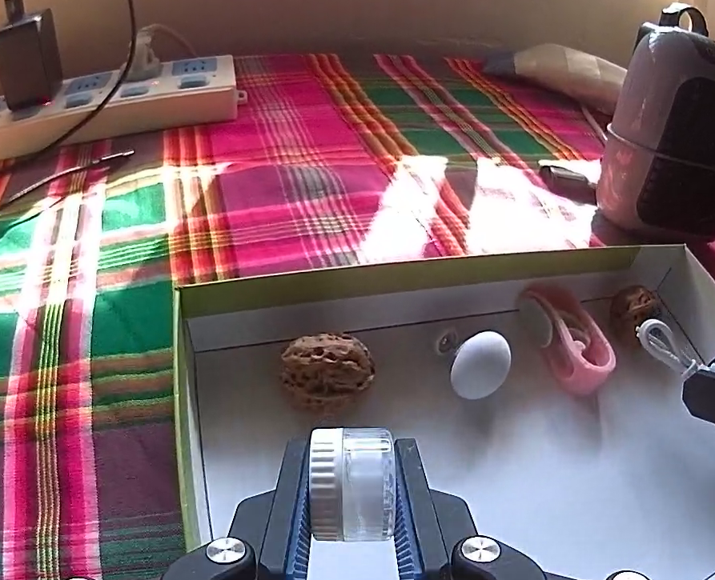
the spot at (75, 259) camera distance (inches) = 8.3
the spot at (542, 514) z-depth (inches) = 5.8
the spot at (583, 342) range from camera (inches) = 7.4
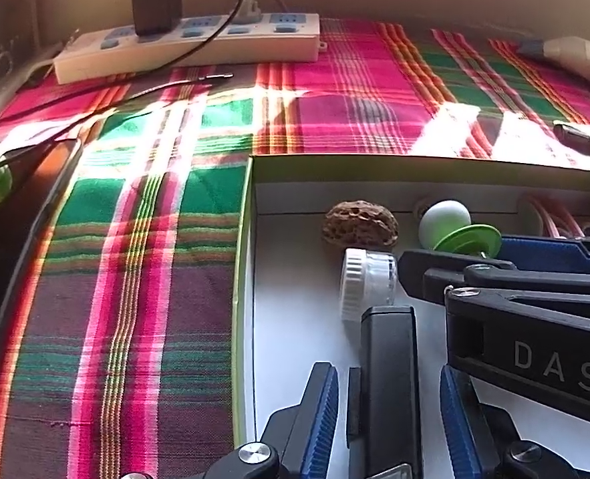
the spot at (404, 210) camera distance (inches) = 7.7
the spot at (325, 355) z-depth (inches) = 5.9
the spot at (131, 237) range from camera (inches) = 7.6
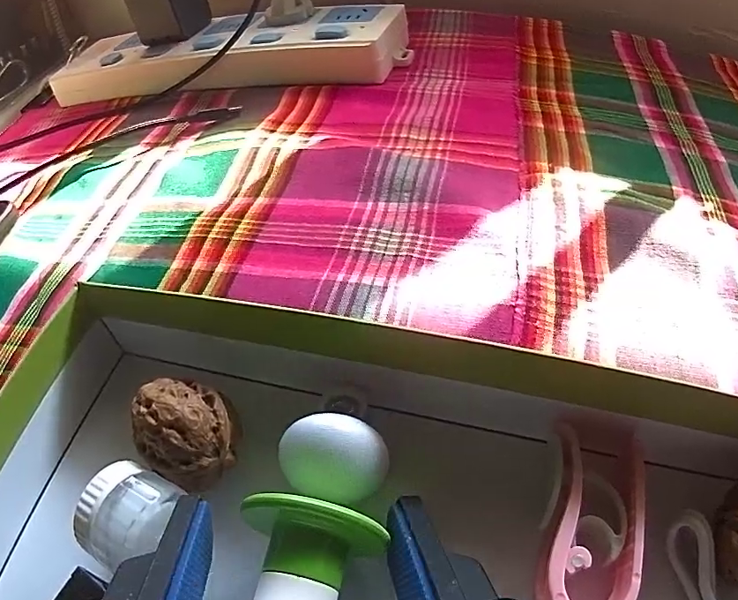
the spot at (446, 269) camera distance (inches) = 7.2
the spot at (554, 59) z-depth (inches) = 11.7
the spot at (35, 120) range from camera (inches) = 13.8
